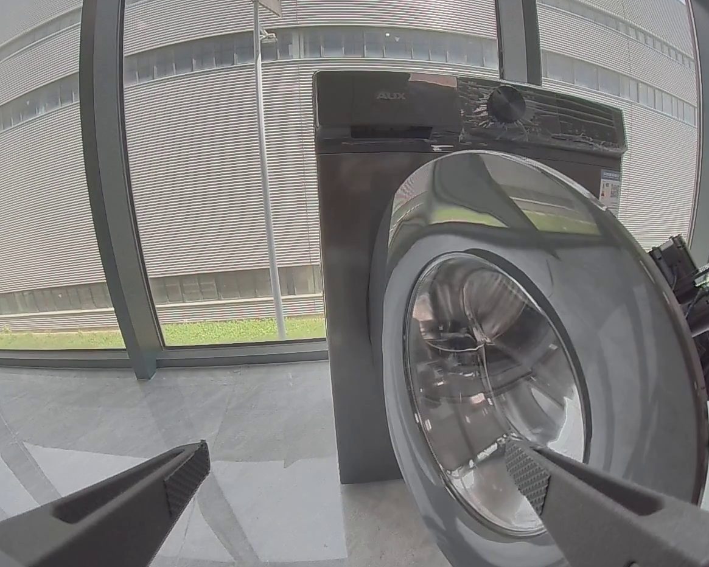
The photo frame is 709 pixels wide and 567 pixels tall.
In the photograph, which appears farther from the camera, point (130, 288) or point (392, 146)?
point (130, 288)

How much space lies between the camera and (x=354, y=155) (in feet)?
1.42

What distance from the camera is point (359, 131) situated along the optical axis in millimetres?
422

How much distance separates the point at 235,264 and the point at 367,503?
2.971ft

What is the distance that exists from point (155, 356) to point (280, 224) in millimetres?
748

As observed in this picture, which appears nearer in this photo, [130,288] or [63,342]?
[130,288]

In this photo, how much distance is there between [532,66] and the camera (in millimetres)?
866

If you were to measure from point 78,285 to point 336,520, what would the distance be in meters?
1.34

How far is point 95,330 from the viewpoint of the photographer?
1.15 m

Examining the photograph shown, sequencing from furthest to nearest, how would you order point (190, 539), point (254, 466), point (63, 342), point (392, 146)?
point (63, 342) > point (254, 466) > point (190, 539) > point (392, 146)

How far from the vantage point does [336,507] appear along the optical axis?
62.0 cm

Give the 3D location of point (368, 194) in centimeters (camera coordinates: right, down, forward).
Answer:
(2.1, -13.1, 45.5)

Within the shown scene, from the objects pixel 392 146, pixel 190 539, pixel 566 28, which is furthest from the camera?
pixel 566 28

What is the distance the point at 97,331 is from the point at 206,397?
669mm

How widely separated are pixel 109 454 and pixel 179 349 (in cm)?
54.8

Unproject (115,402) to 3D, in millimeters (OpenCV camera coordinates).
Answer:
(-866, 430, 929)

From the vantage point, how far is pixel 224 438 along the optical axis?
2.675ft

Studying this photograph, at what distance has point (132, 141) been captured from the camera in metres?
0.95

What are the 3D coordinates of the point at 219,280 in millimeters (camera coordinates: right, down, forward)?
(-520, -13, 1158)

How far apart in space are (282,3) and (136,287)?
45.19 inches

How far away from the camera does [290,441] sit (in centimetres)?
81.6

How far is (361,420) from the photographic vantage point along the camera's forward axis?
1.939 feet

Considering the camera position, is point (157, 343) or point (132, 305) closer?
point (132, 305)
